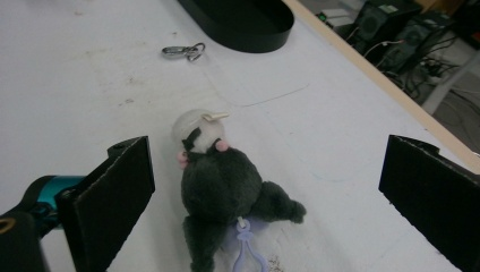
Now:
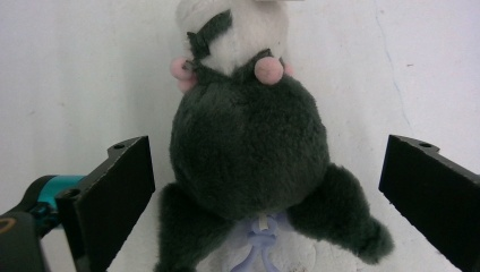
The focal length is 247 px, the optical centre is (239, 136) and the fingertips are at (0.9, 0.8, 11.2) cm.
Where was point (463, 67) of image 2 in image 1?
[316, 127]
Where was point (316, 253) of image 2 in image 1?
[280, 245]
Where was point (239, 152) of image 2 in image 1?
[219, 180]
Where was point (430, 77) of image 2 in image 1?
[303, 136]
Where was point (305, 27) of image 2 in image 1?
[232, 127]
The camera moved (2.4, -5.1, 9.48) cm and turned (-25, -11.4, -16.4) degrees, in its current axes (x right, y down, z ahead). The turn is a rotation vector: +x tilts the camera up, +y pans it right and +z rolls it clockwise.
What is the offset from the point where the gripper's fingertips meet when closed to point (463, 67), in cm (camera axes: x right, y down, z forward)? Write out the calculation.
Match in image 1: (316, 127)
Lens distortion: small
Corrected for the turn = (316, 127) rotated by (25, 11.4, 16.4) degrees = (403, 41)
Disparity in x = 403 - 463 = -60 px
Pixels from centre = 403 - 239 = 164 px
Depth = (focal length * move right - pixels from centre * move ahead) / disparity = (247 * 2.4 - 164 * 9.48) / (-60) = (592.8 - 1554.72) / (-60) = -961.92 / (-60) = 16.0 cm
Right of the camera: about 14.7 cm
Down from the camera: about -4.5 cm
From the fingertips = (right, down, depth) - fingertips = (14.7, -4.5, 16.0) - (0.9, 0.8, 11.2) = (13.8, -5.3, 4.8) cm
If I closed now, would that point be between the fingertips? no
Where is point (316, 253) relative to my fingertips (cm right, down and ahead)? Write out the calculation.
Match in image 1: (280, 245)
Lens distortion: small
Corrected for the turn = (280, 245) rotated by (25, 11.4, 16.4) degrees = (310, 147)
Disparity in y = 147 - 253 = -106 px
Pixels from centre = 147 - 136 = 11 px
Depth = (focal length * move down - pixels from centre * move ahead) / disparity = (247 * (-5.1) - 11 * 9.48) / (-106) = (-1259.7 - 104.28) / (-106) = -1363.98 / (-106) = 12.9 cm
Right of the camera = (x - centre x) * depth / focal length = (316 - 239) * 12.9 / 247 = 4.0 cm
Down from the camera = (y - centre y) * depth / focal length = (253 - 136) * 12.9 / 247 = 6.1 cm
From the fingertips = (right, down, depth) - fingertips = (4.0, 6.1, 12.9) - (0.9, 0.8, 11.2) = (3.1, 5.3, 1.7) cm
If I closed now, would that point be between the fingertips? no
